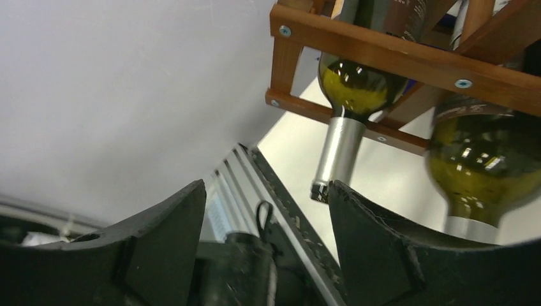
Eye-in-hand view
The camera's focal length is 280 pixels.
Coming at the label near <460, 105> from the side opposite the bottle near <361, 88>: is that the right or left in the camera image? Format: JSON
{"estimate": "right"}
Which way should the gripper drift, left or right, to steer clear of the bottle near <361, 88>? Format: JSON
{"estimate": "left"}
